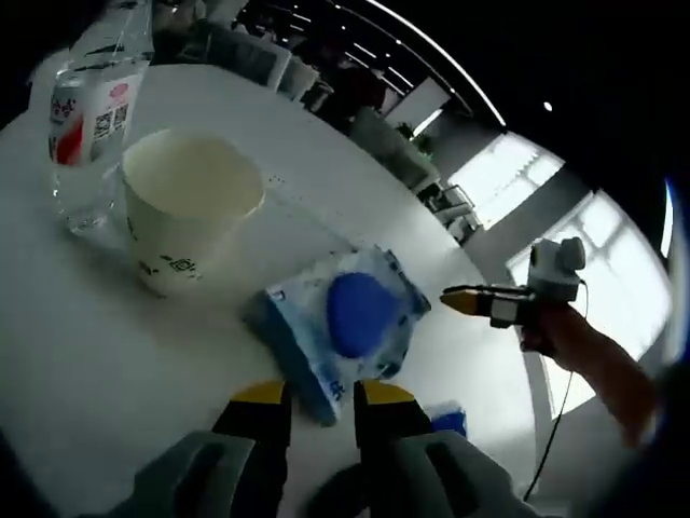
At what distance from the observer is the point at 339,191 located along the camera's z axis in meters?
0.329

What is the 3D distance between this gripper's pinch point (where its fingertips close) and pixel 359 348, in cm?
5.7

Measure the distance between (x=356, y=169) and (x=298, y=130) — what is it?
0.144 m

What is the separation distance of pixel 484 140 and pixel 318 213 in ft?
13.365

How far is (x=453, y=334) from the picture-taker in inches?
12.25

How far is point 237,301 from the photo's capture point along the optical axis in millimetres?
153

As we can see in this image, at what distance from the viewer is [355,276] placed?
0.218m

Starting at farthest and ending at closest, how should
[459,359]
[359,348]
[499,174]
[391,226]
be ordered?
[499,174] → [391,226] → [459,359] → [359,348]

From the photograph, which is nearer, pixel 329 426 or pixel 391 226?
pixel 329 426

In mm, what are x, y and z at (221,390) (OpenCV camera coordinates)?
(-70, 72, 113)

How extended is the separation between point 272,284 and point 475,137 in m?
4.292

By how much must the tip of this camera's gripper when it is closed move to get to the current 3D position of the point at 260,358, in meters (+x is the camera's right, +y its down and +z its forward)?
(-0.049, 0.008, 0.016)

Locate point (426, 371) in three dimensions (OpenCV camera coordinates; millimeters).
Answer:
(103, 114, 230)

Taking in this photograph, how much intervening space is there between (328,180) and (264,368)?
0.282 m

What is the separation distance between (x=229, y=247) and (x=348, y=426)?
0.170m

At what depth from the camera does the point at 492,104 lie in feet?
7.864

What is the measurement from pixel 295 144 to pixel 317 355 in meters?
0.340

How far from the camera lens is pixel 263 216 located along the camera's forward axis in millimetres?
212

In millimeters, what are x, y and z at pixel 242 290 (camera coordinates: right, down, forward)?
(-70, 14, 159)

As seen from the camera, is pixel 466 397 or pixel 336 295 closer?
pixel 336 295

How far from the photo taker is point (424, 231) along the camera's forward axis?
0.457 m

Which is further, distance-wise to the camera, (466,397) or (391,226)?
(391,226)

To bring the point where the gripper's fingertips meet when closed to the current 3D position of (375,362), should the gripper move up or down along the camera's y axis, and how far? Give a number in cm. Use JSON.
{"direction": "down", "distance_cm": 2.8}

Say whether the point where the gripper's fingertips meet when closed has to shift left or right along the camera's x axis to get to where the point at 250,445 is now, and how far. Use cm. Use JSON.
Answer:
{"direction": "left", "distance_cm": 2.4}

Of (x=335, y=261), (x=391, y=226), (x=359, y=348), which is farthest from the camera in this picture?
(x=391, y=226)

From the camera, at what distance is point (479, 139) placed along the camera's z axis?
110.92 inches

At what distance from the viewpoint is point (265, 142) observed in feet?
0.959
